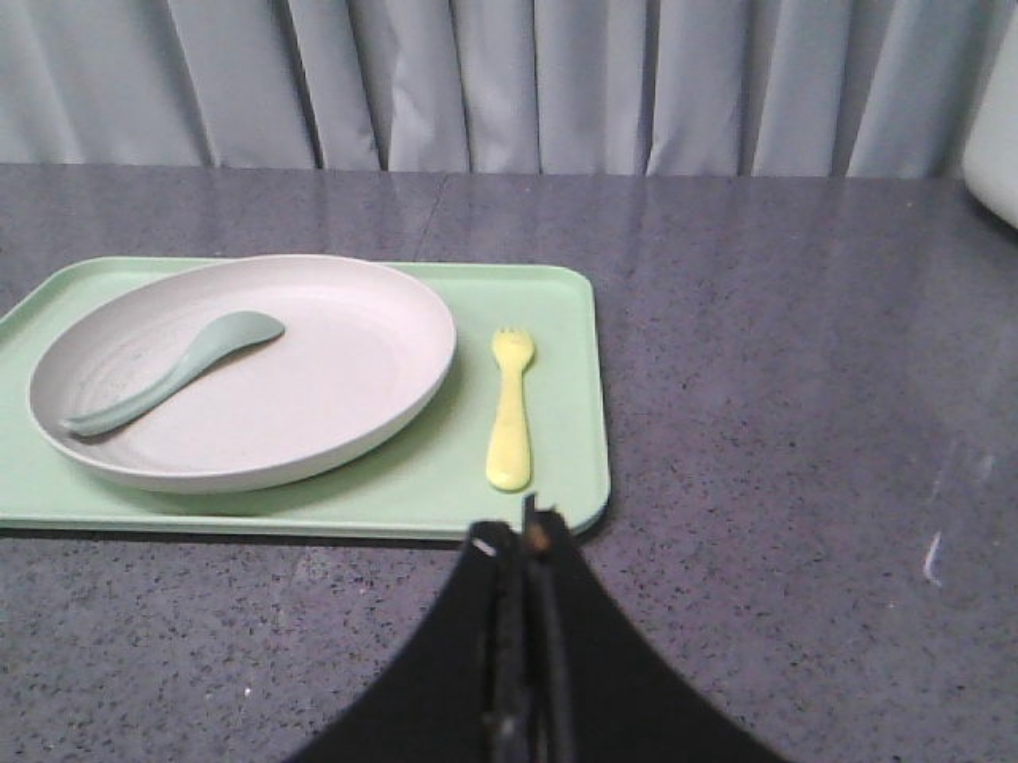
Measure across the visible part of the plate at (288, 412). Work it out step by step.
True size ≈ 21.4 cm
Opposite edges: (34, 416), (455, 332)
Size in pixels = √((455 - 34)² + (416 - 332)²) = 429 px
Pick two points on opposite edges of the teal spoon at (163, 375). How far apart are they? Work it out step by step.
True size ≈ 13.2 cm
Opposite edges: (68, 431), (267, 315)
Size in pixels = √((267 - 68)² + (431 - 315)²) = 230 px
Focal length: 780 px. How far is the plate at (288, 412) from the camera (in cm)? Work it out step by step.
Distance from the camera = focal length × true size / size in pixels = 780 × 21.4 / 429 = 38.9 cm
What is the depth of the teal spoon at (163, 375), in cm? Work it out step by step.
Distance from the camera = focal length × true size / size in pixels = 780 × 13.2 / 230 = 44.8 cm
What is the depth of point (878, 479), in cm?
38.7
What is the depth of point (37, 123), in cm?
77.7
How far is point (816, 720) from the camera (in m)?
0.280
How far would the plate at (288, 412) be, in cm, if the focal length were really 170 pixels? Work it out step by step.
Distance from the camera = focal length × true size / size in pixels = 170 × 21.4 / 429 = 8.5 cm
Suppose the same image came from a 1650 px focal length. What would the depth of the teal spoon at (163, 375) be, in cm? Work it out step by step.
Distance from the camera = focal length × true size / size in pixels = 1650 × 13.2 / 230 = 94.7 cm
